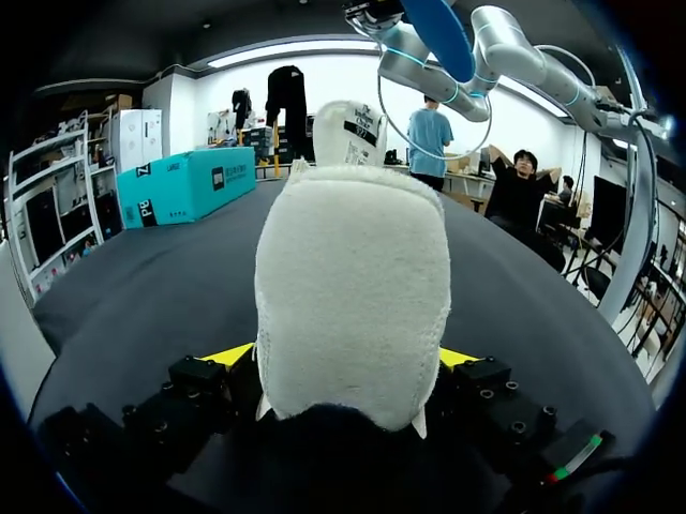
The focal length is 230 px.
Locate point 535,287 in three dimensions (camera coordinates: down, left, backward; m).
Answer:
(0.033, -0.254, -0.214)

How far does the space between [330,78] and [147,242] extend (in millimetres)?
3304

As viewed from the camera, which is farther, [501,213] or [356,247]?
[501,213]

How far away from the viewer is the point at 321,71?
7.732ft

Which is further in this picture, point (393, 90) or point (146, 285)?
point (393, 90)

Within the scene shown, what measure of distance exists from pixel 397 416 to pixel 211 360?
0.225 ft

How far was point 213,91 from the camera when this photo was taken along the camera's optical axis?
2.459 meters

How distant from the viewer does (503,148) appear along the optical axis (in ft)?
8.576

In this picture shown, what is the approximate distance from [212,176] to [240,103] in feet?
7.900

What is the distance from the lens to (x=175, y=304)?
180 millimetres

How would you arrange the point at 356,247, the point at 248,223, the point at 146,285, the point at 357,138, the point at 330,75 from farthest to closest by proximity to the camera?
the point at 330,75, the point at 248,223, the point at 146,285, the point at 357,138, the point at 356,247

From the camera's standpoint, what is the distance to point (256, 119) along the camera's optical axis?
2.682 m

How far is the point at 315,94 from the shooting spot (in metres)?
2.526

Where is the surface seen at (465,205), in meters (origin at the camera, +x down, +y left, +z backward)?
(-0.694, -1.508, -2.382)

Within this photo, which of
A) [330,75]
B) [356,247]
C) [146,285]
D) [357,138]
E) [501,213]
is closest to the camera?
[356,247]

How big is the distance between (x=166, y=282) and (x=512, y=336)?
36.9 centimetres

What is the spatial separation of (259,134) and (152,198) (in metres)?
2.586

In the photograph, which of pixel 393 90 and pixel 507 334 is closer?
pixel 507 334

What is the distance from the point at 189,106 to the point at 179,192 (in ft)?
12.475

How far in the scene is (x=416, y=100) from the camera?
2490mm

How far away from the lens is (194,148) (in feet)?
9.335

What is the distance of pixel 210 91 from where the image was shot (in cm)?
245.1

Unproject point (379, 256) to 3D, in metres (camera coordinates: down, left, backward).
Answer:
(-0.001, -0.009, -0.053)
